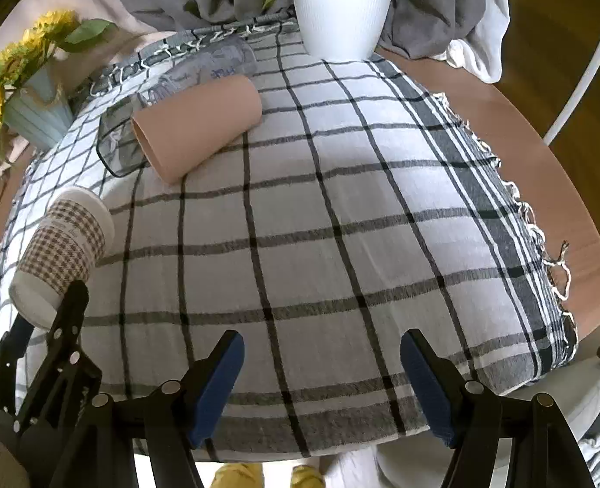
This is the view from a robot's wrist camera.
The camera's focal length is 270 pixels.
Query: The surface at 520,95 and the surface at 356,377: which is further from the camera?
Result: The surface at 520,95.
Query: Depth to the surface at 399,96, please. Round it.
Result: 26 cm.
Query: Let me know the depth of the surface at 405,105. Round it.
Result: 25 cm.
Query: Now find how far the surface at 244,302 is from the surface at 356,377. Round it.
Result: 8 cm.
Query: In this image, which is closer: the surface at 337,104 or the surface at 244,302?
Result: The surface at 244,302.
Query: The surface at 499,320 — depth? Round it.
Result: 14 cm.
